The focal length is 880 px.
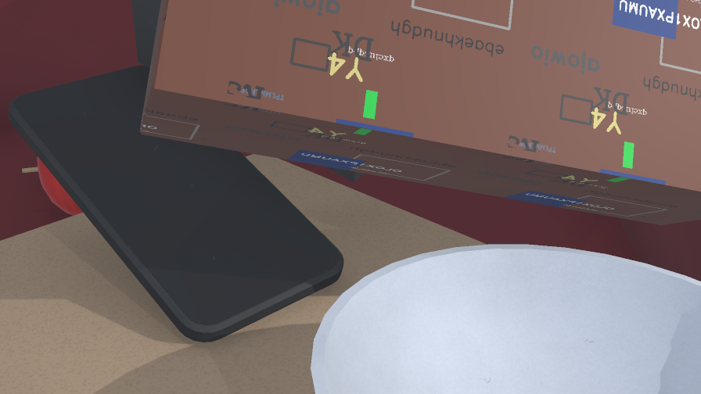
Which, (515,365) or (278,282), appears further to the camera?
(278,282)

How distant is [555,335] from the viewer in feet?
0.88

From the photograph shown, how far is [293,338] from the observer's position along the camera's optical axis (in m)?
0.30

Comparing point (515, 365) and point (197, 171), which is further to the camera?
point (197, 171)

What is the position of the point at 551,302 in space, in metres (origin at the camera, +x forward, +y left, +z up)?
(0.272, -0.062, -0.033)

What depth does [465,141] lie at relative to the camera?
25.6 cm

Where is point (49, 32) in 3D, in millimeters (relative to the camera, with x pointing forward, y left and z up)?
(525, 179, 98)

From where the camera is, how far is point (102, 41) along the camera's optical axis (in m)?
0.53

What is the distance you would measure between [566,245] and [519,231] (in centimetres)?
2.6

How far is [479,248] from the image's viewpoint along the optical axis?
26.9 centimetres

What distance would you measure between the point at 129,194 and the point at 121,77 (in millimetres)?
76

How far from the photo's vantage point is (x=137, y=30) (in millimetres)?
387

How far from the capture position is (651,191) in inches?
11.27

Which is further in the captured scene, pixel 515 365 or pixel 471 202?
pixel 471 202

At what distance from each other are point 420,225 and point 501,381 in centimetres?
12.6

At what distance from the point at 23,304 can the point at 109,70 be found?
25.6 centimetres

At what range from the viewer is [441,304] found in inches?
10.34
